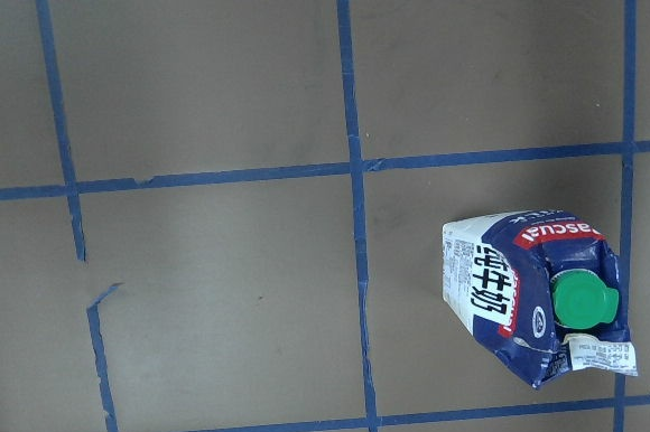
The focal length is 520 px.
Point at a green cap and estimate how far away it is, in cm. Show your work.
Pixel: (584, 302)
Opposite edges: (553, 299), (618, 299)
Apparent span = 618 - 553 = 65 px
True span ≈ 3.5 cm
Depth = focal length · true span / apparent span = 520 · 3.5 / 65 = 28.0 cm
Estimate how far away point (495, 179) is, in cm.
45.4
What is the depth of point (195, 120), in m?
0.438
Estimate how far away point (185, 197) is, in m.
0.450
